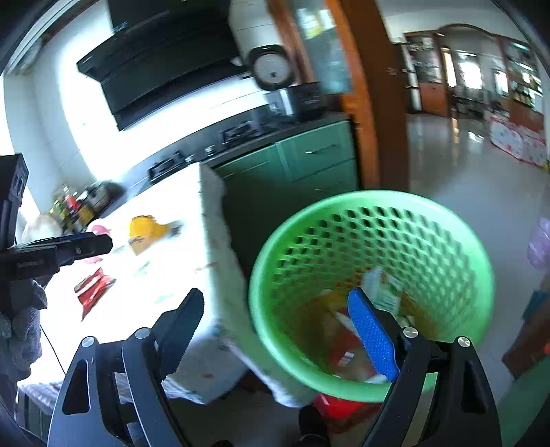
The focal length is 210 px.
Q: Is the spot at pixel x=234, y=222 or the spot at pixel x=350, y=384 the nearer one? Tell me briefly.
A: The spot at pixel x=350, y=384, by the look of it.
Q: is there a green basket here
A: yes
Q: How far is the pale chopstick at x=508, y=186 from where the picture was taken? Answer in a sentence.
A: I can't find the pale chopstick in this picture.
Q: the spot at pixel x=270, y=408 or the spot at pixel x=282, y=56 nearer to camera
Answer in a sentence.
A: The nearer one is the spot at pixel x=270, y=408.
